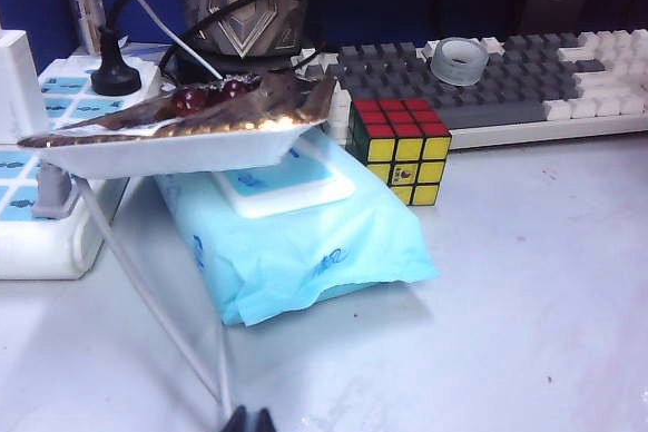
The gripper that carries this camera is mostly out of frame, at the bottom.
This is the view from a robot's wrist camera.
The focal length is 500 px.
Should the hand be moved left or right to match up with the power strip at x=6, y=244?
left

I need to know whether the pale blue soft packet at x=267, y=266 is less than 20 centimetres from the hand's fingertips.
Yep

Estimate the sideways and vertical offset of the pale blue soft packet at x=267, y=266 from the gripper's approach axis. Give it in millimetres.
8 left, then 59 down

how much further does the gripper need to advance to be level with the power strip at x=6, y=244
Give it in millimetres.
162

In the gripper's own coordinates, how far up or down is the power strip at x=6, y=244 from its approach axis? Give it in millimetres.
69 down

